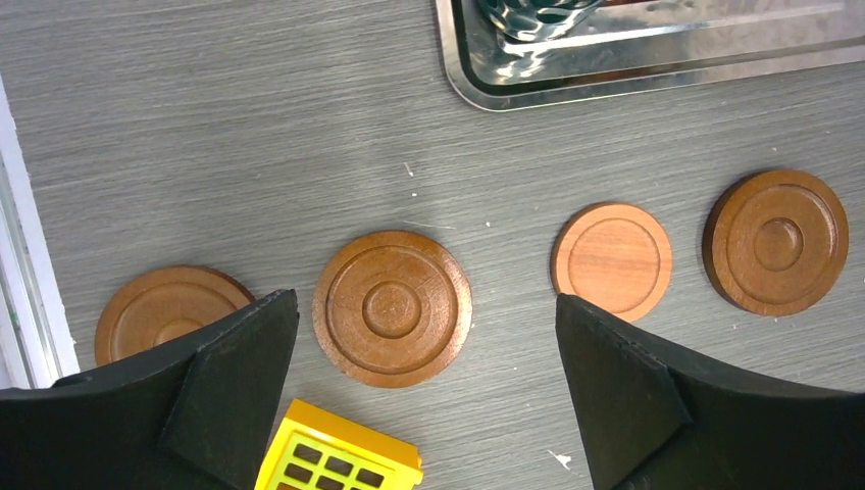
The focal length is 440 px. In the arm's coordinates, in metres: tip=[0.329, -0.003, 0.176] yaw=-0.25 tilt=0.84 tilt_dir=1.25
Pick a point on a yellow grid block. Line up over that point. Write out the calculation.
Yellow grid block: at (328, 454)
Where the gripper would land: (409, 265)
Gap right in the picture ≈ -0.053 m
Gap up in the picture ≈ -0.120 m
Picture right, in the arm's axes = (cos(yaw), sin(yaw)) = (cos(-0.25), sin(-0.25)) = (0.969, -0.247)
Picture up, in the arm's axes = (-sin(yaw), cos(yaw)) = (0.247, 0.969)
Move = gap right × picture right + gap up × picture up = -0.053 × (0.969, -0.247) + (-0.120) × (0.247, 0.969) = (-0.081, -0.103) m
Goal = tip + move = (0.329, -0.003) + (-0.081, -0.103) = (0.248, -0.106) m
Distance to move = √((-0.081)² + (-0.103)²) = 0.131 m
Lined up to begin with (within 0.02 m)? 0.131 ≥ 0.02, so no
